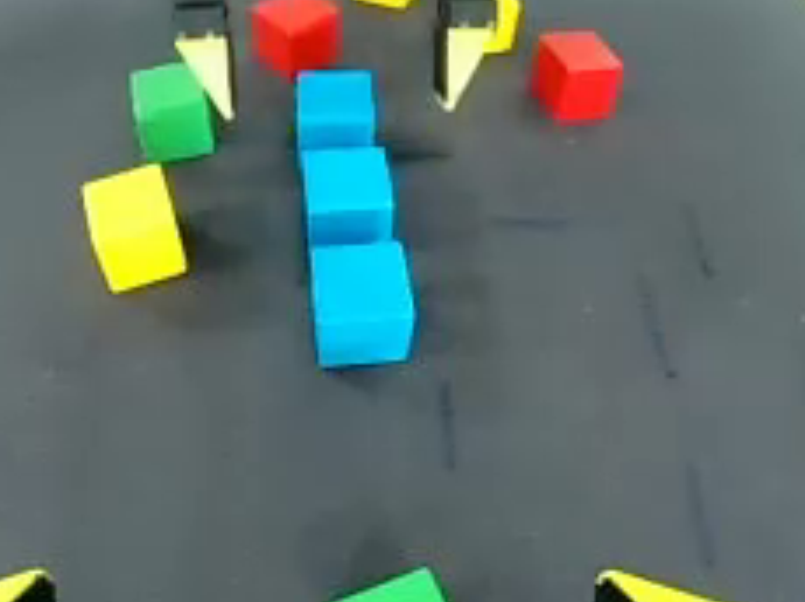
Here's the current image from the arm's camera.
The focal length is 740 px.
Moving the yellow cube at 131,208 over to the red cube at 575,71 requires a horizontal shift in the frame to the right.
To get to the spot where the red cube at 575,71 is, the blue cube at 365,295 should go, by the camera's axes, 94 mm right, 102 mm up and 70 mm forward.
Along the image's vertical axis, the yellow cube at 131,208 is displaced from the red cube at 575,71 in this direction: down.
